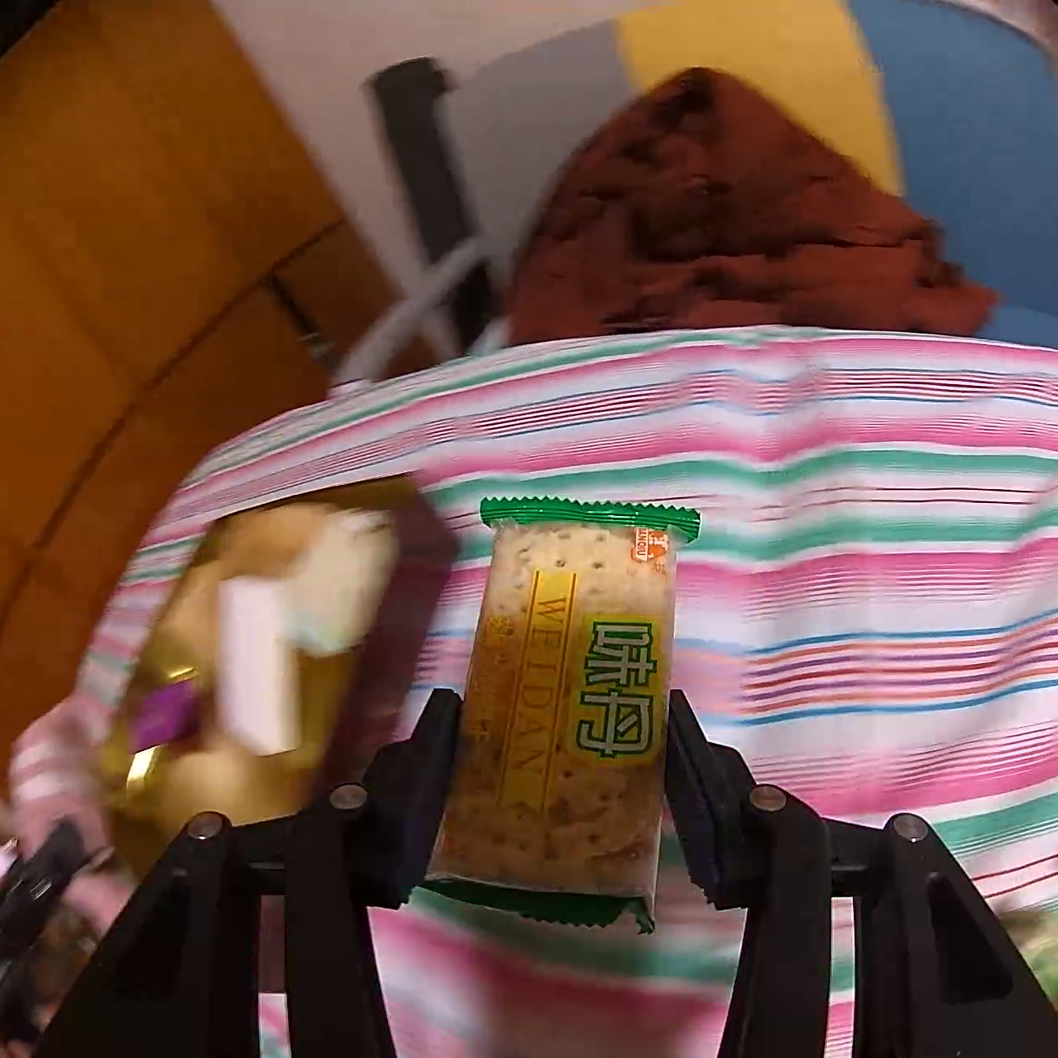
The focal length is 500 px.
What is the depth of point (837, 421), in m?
0.23
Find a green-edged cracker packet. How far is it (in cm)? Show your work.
Pixel: (566, 699)
Opposite edges: (464, 697), (665, 720)
Span in pixels = √((665 - 464)² + (720 - 697)²) = 202 px
Actual span ≈ 4.7 cm
Depth = focal length × actual span / span in pixels = 500 × 4.7 / 202 = 11.6 cm
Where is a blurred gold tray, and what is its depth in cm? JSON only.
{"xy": [207, 795], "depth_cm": 25.6}
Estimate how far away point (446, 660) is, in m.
0.24
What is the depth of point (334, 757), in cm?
18.6
